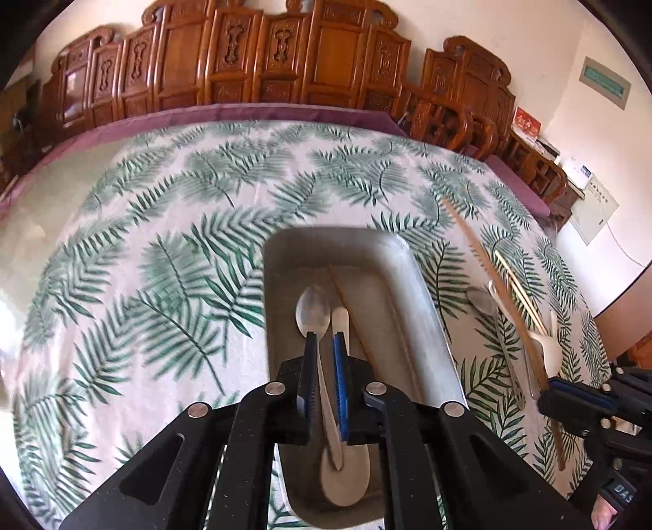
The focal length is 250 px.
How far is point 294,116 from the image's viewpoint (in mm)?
793

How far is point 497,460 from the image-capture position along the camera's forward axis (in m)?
0.041

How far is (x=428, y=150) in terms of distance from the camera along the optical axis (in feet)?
1.737

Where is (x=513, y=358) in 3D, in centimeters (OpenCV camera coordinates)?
(21.7, 9.4, 21.8)

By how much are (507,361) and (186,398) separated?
31.6cm

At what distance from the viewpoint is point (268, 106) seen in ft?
2.767

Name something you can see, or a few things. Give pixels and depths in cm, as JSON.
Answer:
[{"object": "metal spoon", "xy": [312, 312], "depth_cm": 20.0}]

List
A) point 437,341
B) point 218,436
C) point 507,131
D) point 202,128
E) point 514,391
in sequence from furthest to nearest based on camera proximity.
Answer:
point 507,131, point 202,128, point 514,391, point 437,341, point 218,436

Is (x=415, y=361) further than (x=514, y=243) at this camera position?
No

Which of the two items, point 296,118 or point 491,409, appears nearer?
point 491,409

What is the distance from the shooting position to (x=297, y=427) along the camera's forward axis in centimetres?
6.6

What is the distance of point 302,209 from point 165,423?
0.265m

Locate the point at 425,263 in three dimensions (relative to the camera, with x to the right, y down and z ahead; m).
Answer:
(0.118, -0.017, 0.278)

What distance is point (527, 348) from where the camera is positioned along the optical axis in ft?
0.757

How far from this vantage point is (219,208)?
273 mm

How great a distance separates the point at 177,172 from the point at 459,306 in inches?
16.68

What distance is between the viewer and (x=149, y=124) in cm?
67.3

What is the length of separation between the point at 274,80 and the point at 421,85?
0.726m
